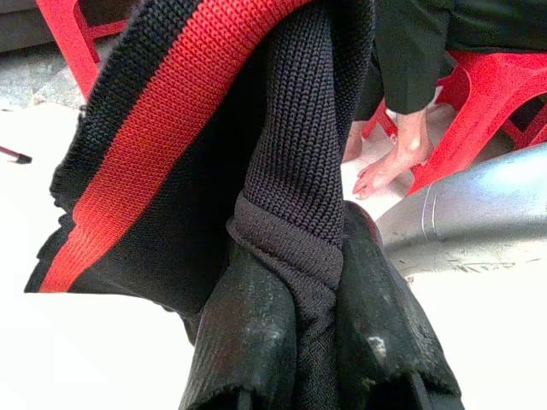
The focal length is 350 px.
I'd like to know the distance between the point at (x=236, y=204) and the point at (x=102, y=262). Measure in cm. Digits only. 3.9
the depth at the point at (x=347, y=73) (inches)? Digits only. 2.6
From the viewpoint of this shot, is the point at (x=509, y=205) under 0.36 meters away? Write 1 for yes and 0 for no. 1
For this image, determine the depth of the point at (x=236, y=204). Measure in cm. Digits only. 7.2
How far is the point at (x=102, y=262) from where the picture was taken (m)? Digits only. 0.084
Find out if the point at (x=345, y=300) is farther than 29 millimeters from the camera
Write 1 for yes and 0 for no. 1
